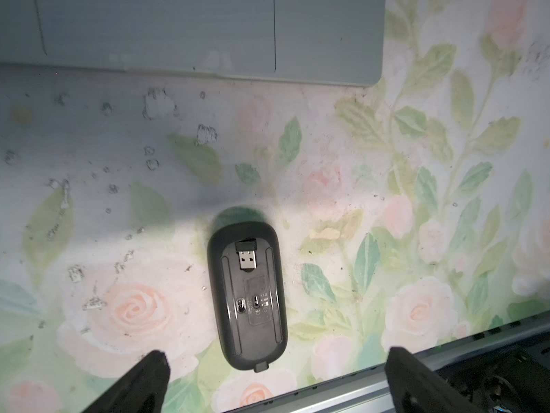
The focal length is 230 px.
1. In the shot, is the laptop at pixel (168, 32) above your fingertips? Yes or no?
Yes.
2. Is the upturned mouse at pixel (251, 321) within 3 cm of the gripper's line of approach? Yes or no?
no
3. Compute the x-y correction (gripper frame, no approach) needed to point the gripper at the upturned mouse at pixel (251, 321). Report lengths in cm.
In gripper coordinates, pointing the fingers straight at the upturned mouse at pixel (251, 321) calls for a shift of 2.0 cm to the left and 5.7 cm down.
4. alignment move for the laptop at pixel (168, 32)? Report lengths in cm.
You'd go 6.7 cm to the left and 12.1 cm up.
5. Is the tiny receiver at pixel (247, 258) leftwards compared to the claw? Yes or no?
yes
